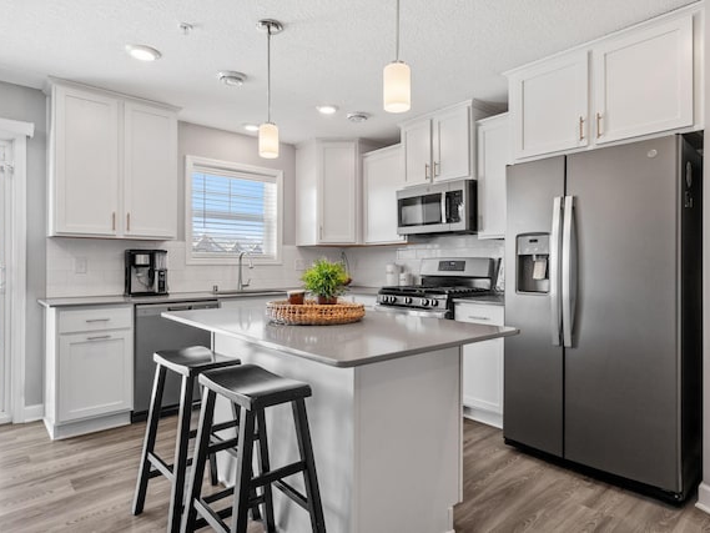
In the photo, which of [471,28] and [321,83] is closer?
[471,28]

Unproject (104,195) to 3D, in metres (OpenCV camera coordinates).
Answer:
(-1.85, -0.52, 3.47)

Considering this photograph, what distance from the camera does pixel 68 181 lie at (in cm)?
332

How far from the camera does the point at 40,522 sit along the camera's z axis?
211 cm

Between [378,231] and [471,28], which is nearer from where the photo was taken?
[471,28]

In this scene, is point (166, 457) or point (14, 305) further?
point (14, 305)

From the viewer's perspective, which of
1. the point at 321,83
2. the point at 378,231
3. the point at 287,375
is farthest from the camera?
the point at 378,231

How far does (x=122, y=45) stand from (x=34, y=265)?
1794 mm

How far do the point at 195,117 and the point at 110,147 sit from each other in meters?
0.88

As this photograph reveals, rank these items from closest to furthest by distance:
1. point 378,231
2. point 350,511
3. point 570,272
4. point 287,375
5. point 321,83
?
point 350,511 → point 287,375 → point 570,272 → point 321,83 → point 378,231

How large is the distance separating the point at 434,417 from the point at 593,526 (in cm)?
93

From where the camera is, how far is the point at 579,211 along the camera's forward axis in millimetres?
2465

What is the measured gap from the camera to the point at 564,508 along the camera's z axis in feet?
7.17

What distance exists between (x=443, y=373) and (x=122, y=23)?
245cm

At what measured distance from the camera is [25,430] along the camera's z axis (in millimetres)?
3285

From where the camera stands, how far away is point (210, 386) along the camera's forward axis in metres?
1.77

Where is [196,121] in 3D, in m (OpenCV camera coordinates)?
(-1.43, -1.31, 4.25)

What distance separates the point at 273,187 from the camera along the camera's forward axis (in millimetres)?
4920

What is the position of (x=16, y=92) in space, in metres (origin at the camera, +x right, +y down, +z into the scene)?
(-2.45, -1.26, 3.42)

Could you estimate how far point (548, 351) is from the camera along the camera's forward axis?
2598mm

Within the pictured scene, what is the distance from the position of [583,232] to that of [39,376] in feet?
12.6

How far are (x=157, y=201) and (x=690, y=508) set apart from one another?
3905 millimetres

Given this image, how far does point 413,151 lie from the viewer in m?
4.09
